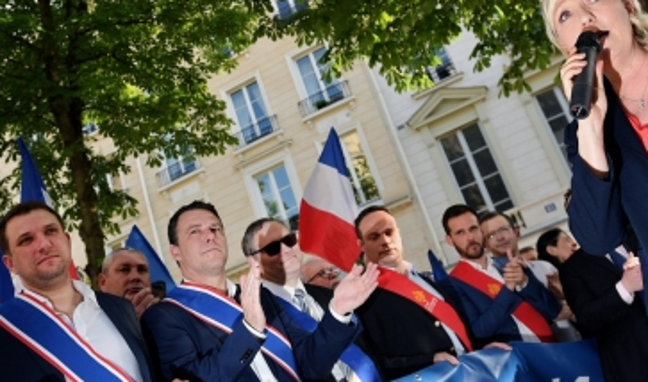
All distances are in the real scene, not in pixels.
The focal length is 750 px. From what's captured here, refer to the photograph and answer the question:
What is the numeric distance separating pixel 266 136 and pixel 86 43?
13.1 metres

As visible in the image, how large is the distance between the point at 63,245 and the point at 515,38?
28.2ft

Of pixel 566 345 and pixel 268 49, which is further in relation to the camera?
pixel 268 49

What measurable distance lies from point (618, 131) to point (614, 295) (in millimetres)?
2315

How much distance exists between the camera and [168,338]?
358 centimetres

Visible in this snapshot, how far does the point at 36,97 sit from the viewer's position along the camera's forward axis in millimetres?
10855

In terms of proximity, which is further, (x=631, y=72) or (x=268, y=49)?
(x=268, y=49)

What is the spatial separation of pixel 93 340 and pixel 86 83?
25.1 feet

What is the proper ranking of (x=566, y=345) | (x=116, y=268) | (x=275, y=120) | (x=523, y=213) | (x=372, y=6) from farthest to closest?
(x=275, y=120) > (x=523, y=213) > (x=372, y=6) > (x=116, y=268) > (x=566, y=345)

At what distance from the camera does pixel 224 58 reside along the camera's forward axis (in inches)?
520

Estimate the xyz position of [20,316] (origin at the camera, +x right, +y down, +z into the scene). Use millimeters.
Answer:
(-1354, 561, 3302)

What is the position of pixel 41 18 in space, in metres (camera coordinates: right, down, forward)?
(-4.11, -2.51, 10.79)

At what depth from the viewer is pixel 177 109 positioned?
12.4 m

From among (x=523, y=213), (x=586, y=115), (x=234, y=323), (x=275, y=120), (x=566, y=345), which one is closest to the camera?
(x=586, y=115)

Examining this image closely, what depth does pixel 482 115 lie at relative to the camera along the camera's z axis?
20500 mm

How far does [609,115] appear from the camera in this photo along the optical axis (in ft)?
8.38

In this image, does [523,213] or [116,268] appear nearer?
[116,268]

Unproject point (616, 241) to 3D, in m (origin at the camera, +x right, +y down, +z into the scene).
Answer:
(0.99, 0.17, 2.58)

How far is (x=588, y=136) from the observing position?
7.86 feet

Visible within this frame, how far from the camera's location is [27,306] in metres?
3.35

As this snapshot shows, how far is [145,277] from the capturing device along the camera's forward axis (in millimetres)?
5914

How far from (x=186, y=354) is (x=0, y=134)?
9337mm

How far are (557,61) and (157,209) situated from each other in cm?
1387
